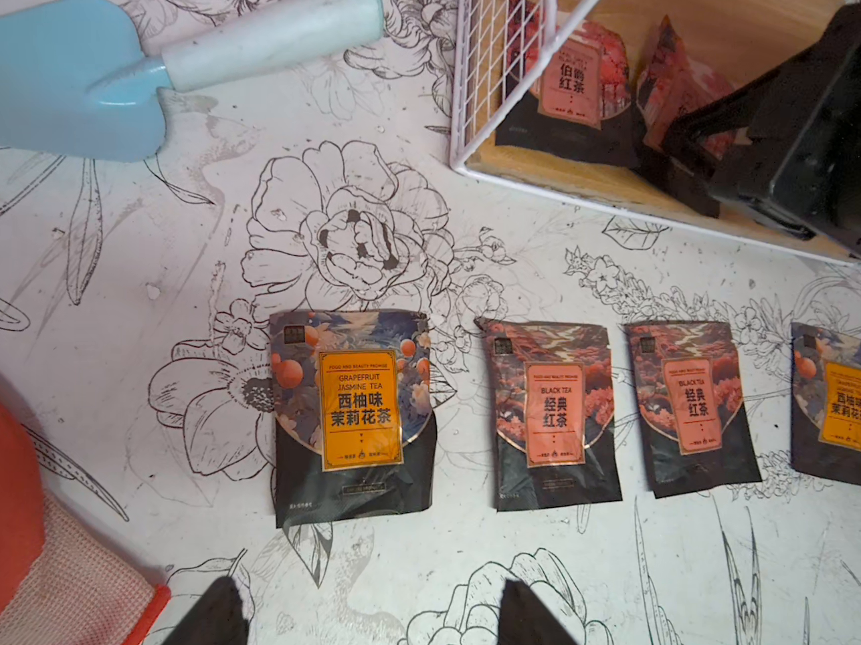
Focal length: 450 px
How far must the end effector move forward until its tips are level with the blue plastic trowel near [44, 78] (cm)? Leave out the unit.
15.8
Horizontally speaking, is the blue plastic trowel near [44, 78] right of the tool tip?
no
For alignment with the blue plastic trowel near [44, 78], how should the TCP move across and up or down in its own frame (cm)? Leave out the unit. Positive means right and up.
(-14.0, 9.9)
